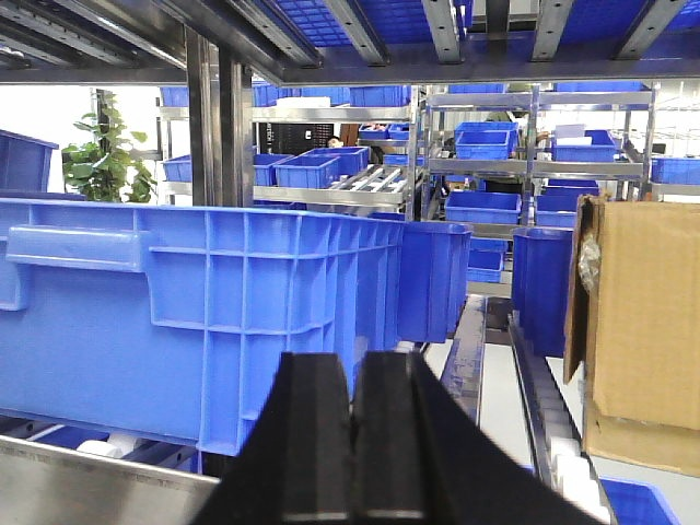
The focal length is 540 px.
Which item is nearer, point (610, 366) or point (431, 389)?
point (431, 389)

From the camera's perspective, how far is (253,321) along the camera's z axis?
0.346m

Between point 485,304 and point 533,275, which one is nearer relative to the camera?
point 533,275

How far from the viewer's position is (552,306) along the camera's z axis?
0.732 meters

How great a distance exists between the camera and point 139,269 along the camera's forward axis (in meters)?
0.347

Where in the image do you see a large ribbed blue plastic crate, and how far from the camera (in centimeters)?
[208,318], 34.7 centimeters

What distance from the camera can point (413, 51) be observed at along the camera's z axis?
109.2 centimetres

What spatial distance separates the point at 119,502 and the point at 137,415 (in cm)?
8.2

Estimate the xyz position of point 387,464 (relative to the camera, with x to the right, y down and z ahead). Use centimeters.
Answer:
(0.4, 3.3, 8.2)

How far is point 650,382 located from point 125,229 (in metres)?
0.375

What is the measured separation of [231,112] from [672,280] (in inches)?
32.88

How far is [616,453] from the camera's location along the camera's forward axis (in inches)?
16.03

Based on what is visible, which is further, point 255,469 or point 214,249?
point 214,249

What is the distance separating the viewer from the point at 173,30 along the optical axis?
1011 mm

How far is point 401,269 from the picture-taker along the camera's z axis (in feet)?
2.471

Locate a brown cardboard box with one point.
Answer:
(640, 318)

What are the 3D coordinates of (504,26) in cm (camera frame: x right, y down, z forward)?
(26.8, -40.0, 101.2)

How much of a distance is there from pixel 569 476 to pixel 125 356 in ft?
1.043

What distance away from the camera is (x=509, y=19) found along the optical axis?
3.171ft
